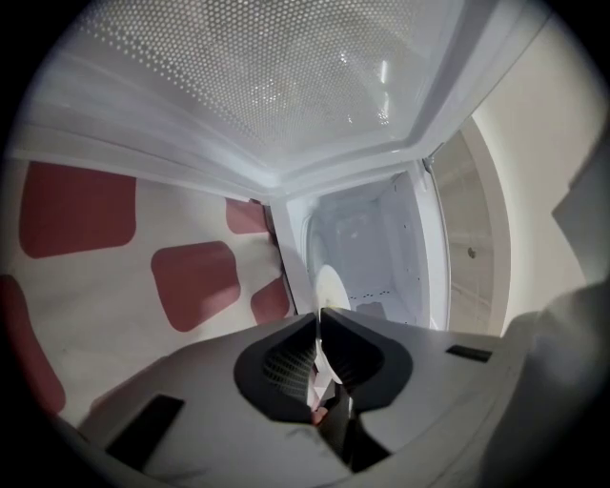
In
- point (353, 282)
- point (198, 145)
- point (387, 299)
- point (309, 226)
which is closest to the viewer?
point (198, 145)

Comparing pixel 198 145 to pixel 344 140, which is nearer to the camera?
pixel 198 145

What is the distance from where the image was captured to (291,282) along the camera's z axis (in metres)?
0.216

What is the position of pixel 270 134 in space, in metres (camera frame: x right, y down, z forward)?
(-0.029, -0.078, 0.086)

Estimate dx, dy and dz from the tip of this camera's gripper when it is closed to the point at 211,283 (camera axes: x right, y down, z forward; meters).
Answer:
(-0.102, -0.016, 0.007)

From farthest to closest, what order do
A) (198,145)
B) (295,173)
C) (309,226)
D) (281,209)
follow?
(309,226), (281,209), (295,173), (198,145)

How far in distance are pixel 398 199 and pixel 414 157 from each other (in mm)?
97

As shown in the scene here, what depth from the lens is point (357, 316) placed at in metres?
0.093

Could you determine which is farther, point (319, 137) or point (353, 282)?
point (353, 282)

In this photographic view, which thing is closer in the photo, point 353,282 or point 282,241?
point 282,241

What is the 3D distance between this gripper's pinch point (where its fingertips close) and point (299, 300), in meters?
0.120

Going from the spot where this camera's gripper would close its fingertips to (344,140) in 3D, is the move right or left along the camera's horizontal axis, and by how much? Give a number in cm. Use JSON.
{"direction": "right", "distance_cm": 2.1}

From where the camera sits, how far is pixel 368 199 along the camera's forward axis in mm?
378

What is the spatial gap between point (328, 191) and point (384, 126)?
112 mm

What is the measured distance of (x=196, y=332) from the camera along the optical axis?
8.9 cm

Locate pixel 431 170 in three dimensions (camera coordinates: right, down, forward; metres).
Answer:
(0.157, -0.096, 0.144)

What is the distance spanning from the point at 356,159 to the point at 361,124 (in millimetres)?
41

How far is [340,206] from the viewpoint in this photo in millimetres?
407

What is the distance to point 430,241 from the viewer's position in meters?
0.159

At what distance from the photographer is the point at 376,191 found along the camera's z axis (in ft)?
0.954

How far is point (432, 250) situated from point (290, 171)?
0.204 meters

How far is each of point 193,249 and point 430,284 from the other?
0.924ft

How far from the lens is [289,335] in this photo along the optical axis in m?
0.073

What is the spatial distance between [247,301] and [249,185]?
131 millimetres

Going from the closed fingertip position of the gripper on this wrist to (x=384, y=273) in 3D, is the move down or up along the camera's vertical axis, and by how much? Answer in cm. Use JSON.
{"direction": "down", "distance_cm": 3.9}

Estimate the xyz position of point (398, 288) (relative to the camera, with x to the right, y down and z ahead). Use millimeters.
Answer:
(251, 128, 368)

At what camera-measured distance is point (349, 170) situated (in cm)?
15.1
